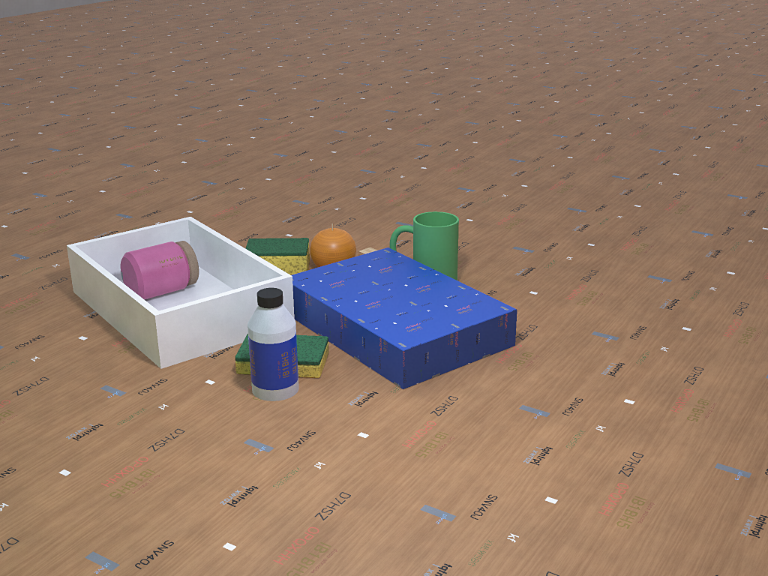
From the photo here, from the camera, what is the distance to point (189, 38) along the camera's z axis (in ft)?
11.315

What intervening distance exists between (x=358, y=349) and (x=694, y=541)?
1.603 feet

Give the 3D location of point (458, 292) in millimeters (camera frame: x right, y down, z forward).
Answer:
(101, 7, 1316)

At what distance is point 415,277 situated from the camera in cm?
136.6

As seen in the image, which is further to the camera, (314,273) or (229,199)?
(229,199)

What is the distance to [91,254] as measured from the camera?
4.748 feet

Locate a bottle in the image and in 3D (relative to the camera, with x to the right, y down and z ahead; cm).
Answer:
(273, 348), at (-12.9, 7.0, 113.7)

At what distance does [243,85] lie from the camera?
2.744 m

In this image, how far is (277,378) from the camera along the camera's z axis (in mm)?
1154

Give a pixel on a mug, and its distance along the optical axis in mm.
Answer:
(433, 241), 1416 mm

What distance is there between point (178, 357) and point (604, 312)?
23.29 inches

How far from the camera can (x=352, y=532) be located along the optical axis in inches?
37.01

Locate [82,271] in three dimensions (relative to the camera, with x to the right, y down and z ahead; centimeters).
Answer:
(-43.1, -2.3, 139.9)

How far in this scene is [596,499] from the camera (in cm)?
98.4

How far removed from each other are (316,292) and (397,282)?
114mm

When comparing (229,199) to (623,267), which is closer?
(623,267)

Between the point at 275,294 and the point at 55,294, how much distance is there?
0.481 meters

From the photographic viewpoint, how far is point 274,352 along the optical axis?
1139 mm
